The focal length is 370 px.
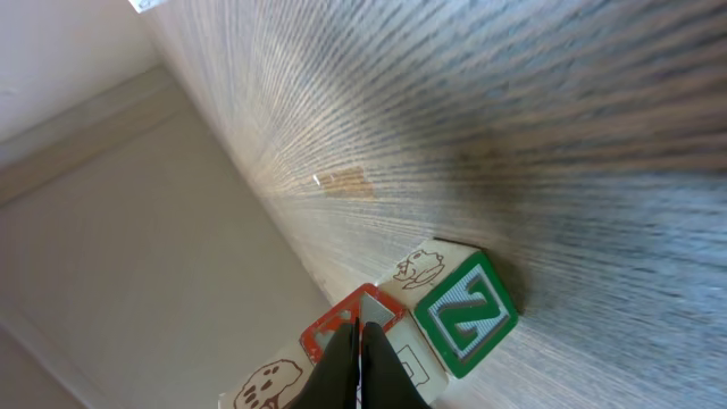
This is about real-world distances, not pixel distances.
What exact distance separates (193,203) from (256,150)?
49.3 centimetres

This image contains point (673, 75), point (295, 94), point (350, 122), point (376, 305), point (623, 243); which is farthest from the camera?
point (295, 94)

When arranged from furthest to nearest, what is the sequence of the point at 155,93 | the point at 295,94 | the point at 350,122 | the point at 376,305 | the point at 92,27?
the point at 155,93, the point at 92,27, the point at 295,94, the point at 350,122, the point at 376,305

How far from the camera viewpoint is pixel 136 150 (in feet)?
2.571

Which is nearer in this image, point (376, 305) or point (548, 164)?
point (548, 164)

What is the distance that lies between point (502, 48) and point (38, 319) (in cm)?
99.3

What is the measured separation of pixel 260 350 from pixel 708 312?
2.998 ft

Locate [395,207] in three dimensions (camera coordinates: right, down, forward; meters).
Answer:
(0.015, 0.001, 0.152)

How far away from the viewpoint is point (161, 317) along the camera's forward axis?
795mm

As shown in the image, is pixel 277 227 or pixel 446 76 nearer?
pixel 446 76

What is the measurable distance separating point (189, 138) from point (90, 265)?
333 mm

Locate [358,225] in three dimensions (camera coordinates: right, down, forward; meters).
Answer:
(-0.001, 0.013, 0.224)

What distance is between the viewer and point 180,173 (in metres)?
0.803

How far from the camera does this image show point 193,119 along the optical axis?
81.3 centimetres

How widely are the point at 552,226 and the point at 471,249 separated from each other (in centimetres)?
3.5

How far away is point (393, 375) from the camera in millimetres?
65

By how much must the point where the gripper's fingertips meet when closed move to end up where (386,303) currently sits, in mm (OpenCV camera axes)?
(8, -5, 17)

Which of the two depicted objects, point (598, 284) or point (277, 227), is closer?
point (598, 284)

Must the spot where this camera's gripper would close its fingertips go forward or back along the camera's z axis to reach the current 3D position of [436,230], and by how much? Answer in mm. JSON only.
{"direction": "forward", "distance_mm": 37}

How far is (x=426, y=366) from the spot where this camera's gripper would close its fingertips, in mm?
26

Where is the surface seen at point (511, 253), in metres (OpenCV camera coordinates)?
(0.042, 0.014, 0.101)

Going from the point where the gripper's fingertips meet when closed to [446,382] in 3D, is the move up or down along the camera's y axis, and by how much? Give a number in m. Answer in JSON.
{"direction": "down", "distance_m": 0.019}

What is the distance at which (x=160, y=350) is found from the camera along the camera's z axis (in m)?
0.799

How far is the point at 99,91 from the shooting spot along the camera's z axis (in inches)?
30.00

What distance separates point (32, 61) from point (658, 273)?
0.823 metres

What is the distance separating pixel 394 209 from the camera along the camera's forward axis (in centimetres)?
15.5

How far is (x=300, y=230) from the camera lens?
0.500 meters
